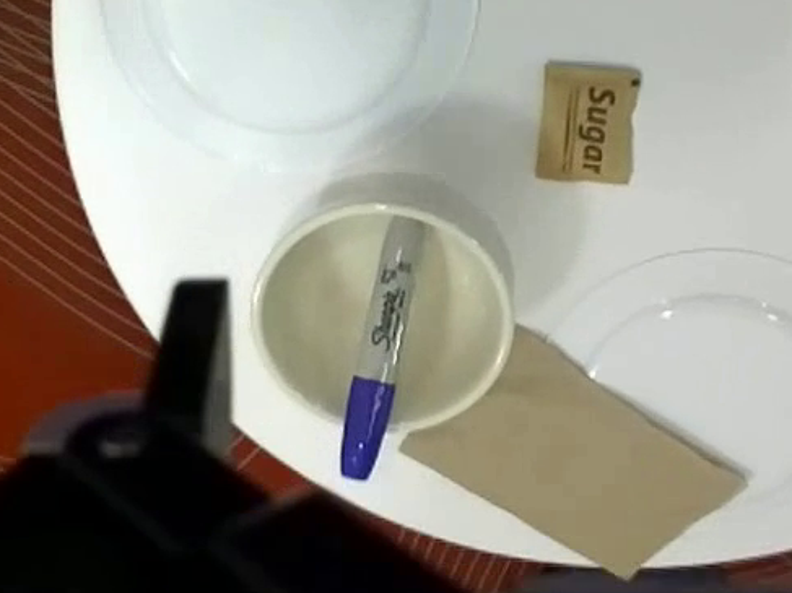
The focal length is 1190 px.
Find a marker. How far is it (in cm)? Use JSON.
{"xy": [369, 402], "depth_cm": 61.4}
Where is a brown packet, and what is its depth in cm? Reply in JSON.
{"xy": [594, 93], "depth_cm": 59.5}
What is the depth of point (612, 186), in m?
0.617
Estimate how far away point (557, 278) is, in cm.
63.9
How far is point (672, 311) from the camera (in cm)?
64.3
